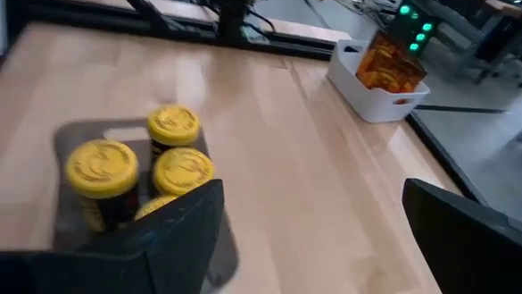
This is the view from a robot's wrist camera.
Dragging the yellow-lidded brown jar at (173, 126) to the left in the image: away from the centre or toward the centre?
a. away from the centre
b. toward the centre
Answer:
a.
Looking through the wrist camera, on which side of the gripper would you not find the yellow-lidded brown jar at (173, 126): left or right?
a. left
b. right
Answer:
b.
